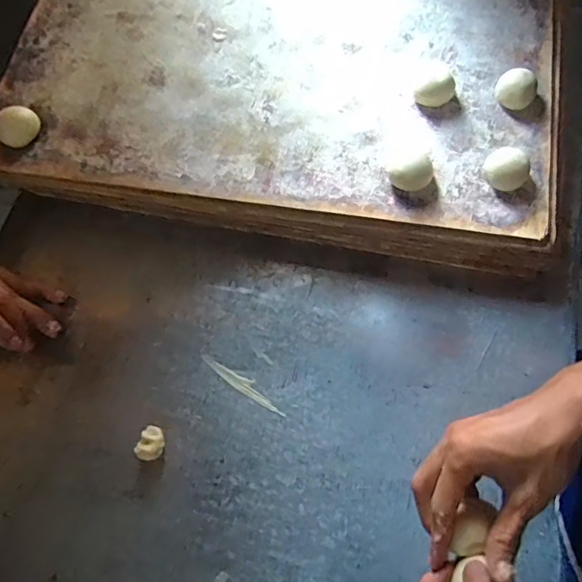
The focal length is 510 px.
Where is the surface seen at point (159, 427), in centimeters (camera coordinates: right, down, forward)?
(-12.1, 12.8, 51.7)

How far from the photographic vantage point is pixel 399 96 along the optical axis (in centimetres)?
53.6

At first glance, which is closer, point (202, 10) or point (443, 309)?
point (443, 309)

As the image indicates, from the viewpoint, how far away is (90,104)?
58.5 cm

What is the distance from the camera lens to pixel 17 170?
1.866 ft

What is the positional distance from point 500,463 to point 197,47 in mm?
529

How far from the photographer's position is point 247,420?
50.6cm

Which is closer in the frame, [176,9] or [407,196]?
[407,196]

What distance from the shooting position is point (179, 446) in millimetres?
508

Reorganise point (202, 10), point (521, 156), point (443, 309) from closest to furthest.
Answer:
point (521, 156) → point (443, 309) → point (202, 10)

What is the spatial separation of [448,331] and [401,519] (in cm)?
18.1

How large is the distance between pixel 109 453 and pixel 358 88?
444mm

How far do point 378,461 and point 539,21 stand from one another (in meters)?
0.52

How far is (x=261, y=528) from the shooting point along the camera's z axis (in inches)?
18.59

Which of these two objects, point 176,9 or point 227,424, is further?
point 176,9

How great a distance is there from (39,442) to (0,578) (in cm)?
11.3

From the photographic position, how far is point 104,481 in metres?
0.51

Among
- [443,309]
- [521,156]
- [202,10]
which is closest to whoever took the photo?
[521,156]

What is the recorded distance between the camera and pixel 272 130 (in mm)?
541

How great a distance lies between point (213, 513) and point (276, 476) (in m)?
0.06

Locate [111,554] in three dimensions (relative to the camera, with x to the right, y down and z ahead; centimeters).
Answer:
(-15.4, 23.2, 49.1)

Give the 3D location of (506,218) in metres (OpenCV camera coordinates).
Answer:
(0.212, -0.071, 0.475)

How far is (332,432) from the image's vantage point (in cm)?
49.2
